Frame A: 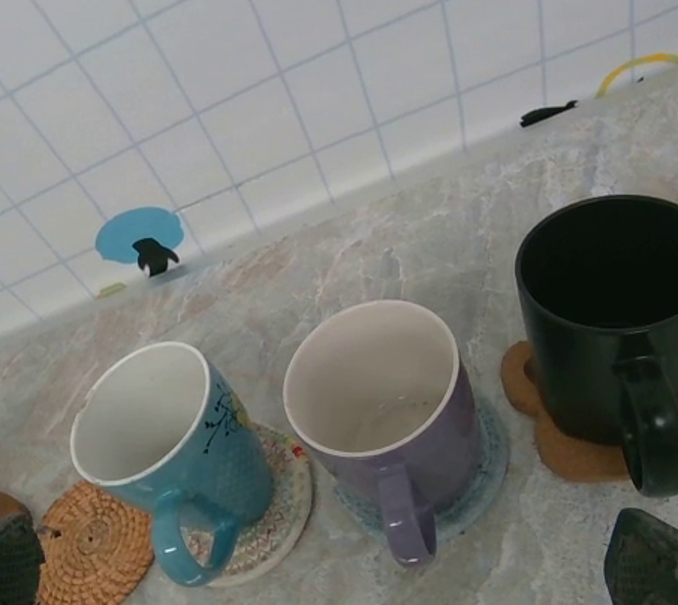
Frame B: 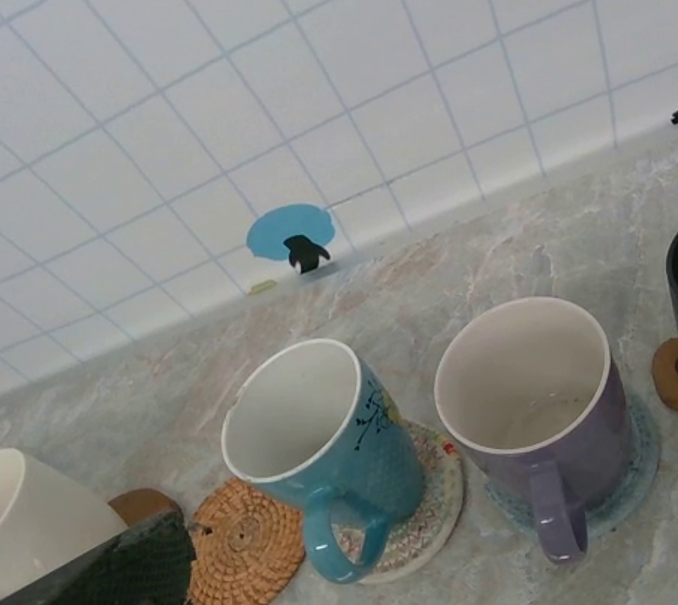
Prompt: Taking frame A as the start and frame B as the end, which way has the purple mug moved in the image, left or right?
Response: right

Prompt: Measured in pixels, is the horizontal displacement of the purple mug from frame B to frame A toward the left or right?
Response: left

